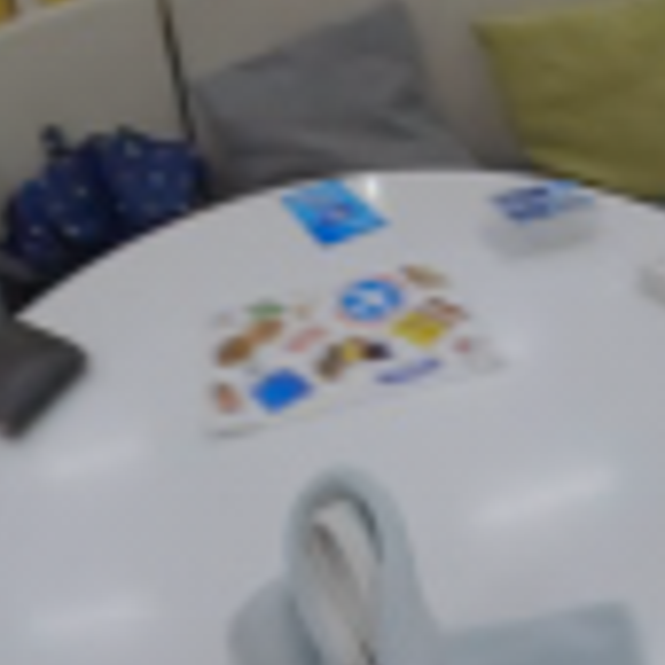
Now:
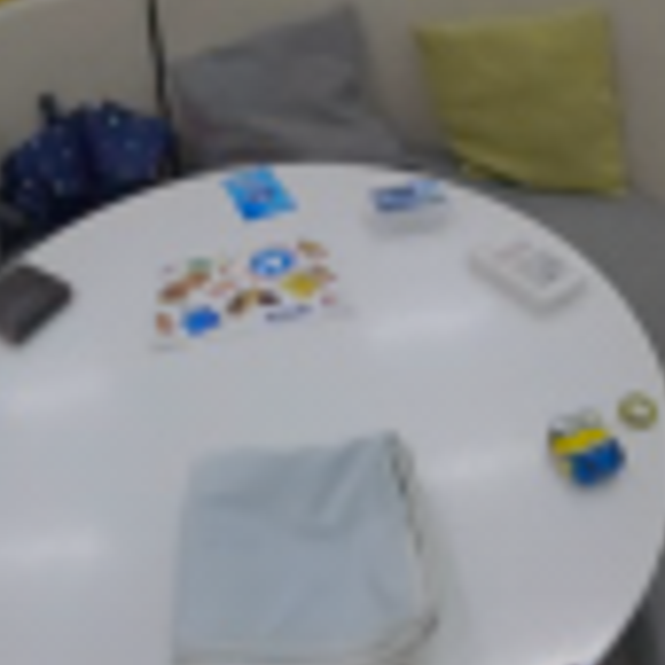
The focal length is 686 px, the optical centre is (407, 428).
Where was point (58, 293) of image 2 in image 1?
[69, 362]
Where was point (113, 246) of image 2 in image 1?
[138, 293]
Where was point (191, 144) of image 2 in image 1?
[224, 171]
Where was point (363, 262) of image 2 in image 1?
[499, 290]
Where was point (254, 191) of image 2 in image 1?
[325, 209]
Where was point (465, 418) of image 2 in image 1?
out of view
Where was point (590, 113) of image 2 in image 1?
out of view
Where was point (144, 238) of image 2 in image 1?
[184, 278]
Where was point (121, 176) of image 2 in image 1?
[145, 212]
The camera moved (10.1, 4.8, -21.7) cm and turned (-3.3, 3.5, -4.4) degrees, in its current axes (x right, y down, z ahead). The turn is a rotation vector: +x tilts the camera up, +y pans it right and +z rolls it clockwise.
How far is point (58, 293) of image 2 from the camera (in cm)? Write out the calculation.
Match in image 1: (69, 362)
Lens distortion: too large to triangulate
Depth by eye ≈ 70.5 cm
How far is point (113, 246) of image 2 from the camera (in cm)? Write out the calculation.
Match in image 1: (138, 293)
Lens distortion: too large to triangulate
Depth by eye ≈ 79.8 cm
